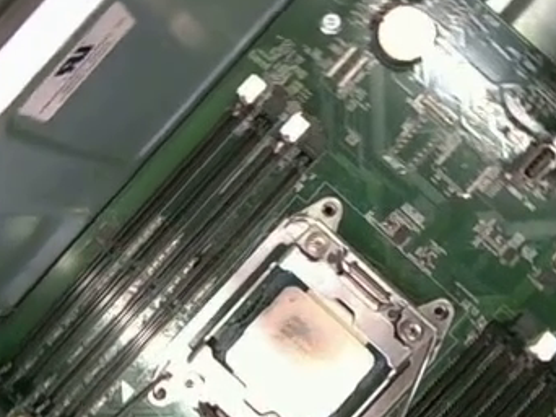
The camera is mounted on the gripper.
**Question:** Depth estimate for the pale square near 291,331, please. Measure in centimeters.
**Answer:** about 23.4 cm

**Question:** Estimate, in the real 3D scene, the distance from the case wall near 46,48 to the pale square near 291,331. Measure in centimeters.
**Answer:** about 16.0 cm

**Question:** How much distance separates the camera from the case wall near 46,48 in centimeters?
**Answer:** about 9.4 cm

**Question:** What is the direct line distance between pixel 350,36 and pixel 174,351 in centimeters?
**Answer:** about 13.5 cm

